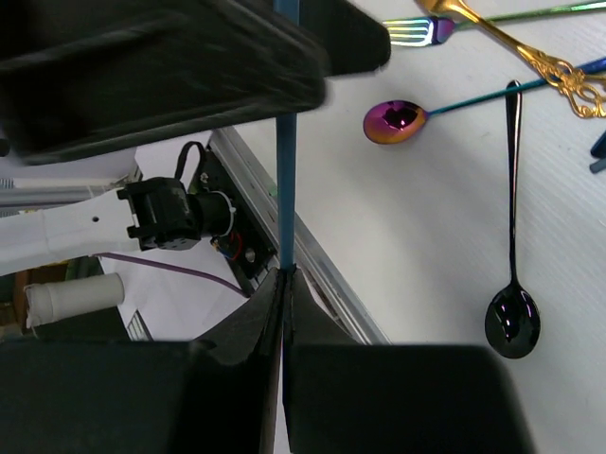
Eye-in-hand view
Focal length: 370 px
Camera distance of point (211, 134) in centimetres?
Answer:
56.2 cm
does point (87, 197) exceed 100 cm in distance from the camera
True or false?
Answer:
false
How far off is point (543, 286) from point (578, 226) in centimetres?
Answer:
5.0 cm
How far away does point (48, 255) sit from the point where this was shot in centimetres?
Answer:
37.7 cm
